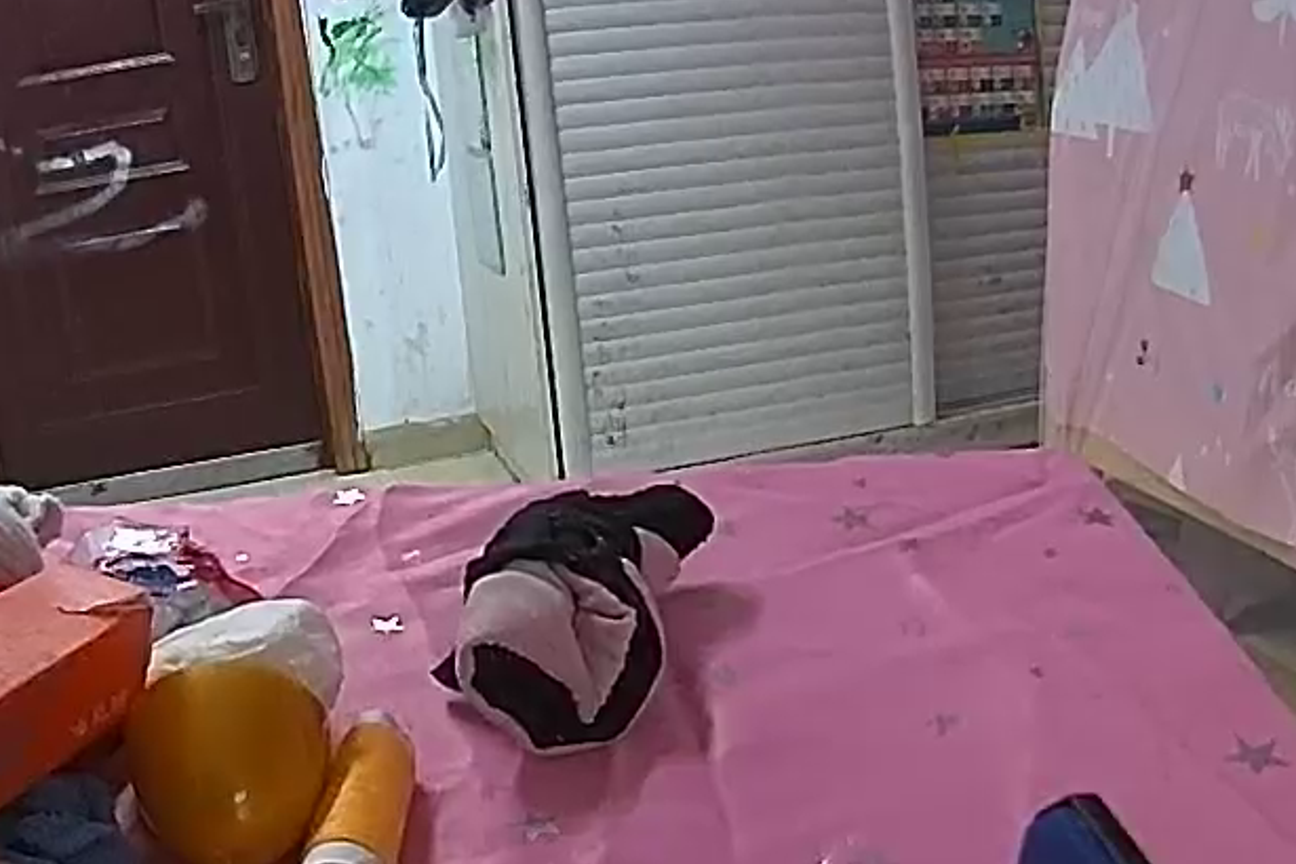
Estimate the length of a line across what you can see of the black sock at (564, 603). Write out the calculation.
True span ≈ 4.7 cm
Edges: (467, 570), (664, 638)
Apparent span = sqrt((664 - 467)^2 + (638 - 570)^2) = 208 px
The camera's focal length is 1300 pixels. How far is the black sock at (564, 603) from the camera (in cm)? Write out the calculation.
Depth = focal length * true span / apparent span = 1300 * 4.7 / 208 = 29.4 cm
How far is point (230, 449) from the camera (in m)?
2.880
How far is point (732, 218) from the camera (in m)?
2.288
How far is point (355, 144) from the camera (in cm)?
271.2
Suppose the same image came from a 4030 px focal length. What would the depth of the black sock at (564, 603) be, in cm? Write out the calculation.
Depth = focal length * true span / apparent span = 4030 * 4.7 / 208 = 91.1 cm
